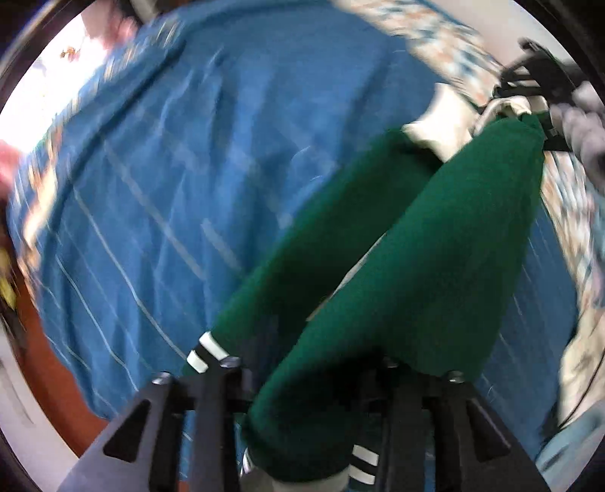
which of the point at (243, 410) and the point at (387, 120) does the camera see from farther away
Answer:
the point at (387, 120)
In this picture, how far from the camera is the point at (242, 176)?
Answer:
~19.4 cm
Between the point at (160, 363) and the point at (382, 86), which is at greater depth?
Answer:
the point at (382, 86)
